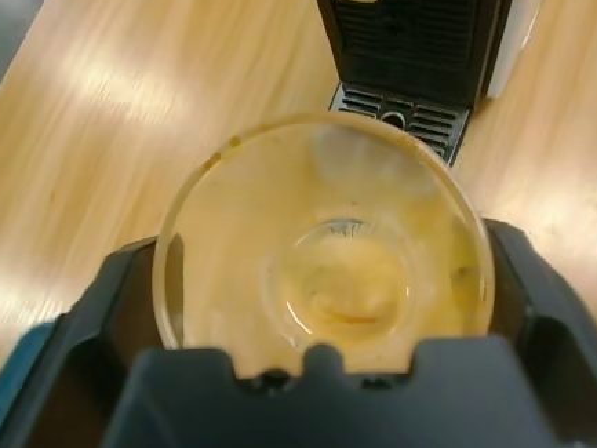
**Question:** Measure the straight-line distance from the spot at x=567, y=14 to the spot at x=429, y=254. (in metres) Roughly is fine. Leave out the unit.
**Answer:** 0.26

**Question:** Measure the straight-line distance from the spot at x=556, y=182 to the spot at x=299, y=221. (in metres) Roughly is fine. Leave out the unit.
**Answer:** 0.20

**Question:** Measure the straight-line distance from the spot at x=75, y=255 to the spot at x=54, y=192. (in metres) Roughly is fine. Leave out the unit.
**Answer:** 0.06

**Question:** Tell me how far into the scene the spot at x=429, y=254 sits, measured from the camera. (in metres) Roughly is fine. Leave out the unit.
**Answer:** 0.10

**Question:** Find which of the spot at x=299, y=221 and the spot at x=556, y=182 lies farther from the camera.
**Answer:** spot at x=556, y=182

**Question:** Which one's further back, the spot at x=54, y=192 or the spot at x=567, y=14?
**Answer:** spot at x=54, y=192

